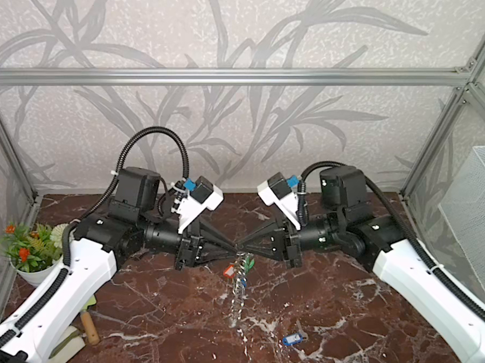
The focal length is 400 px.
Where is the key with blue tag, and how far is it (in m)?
(296, 338), 0.927 m
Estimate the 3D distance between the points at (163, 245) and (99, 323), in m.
0.42
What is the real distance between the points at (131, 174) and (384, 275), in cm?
40.0
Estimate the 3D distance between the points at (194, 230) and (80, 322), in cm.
46.4
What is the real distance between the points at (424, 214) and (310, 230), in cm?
77.1
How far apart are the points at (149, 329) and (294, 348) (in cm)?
34.4
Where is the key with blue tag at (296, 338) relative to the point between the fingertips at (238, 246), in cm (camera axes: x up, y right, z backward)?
-22.8, 15.6, -23.4
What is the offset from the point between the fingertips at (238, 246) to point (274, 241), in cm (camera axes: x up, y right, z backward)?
0.8, 5.8, 2.1
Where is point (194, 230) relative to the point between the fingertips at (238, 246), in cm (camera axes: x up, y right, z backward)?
2.7, -7.6, 4.6
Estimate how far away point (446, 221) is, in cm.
90.8
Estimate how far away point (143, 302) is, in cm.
99.6
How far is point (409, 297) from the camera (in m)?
0.54
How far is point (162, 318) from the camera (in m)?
0.97
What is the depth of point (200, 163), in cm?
122.3
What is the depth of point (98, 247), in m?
0.55
